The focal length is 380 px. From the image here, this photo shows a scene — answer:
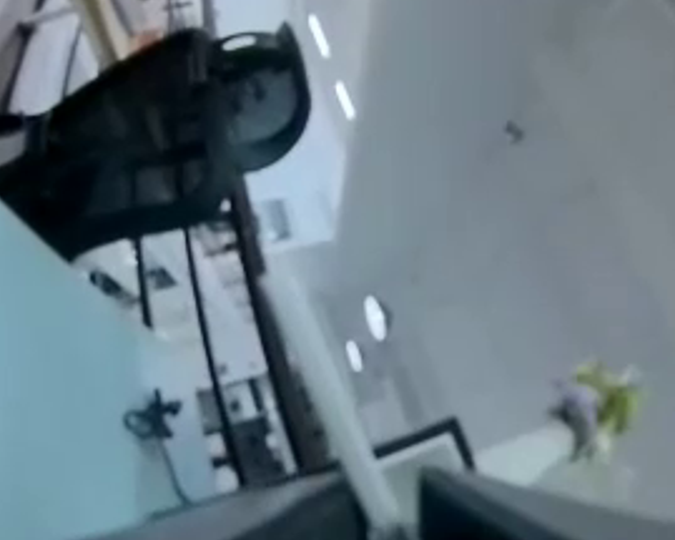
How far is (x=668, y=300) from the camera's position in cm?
195.1

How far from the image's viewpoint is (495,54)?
2.522 m

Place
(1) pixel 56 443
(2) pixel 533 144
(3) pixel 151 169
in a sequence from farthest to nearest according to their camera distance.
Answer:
1. (2) pixel 533 144
2. (3) pixel 151 169
3. (1) pixel 56 443

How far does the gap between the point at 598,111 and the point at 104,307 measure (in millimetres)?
2933

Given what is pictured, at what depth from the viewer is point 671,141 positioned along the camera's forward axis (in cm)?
170.0

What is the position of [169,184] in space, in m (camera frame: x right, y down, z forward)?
(-0.243, -0.123, 0.529)

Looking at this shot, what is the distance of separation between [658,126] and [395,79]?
1.888 meters

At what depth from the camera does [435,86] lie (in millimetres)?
2781

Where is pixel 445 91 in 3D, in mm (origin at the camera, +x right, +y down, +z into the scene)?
(835, -1447, 2808)

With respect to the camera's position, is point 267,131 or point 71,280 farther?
point 267,131

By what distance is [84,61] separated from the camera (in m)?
1.781

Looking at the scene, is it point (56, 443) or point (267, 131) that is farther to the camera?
point (267, 131)

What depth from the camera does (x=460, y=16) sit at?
7.562 feet

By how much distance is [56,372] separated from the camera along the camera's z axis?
379 millimetres

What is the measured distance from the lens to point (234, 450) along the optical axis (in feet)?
3.377

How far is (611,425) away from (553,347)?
9.539ft

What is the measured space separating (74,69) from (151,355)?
186.0cm

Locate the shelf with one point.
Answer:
(332, 413)
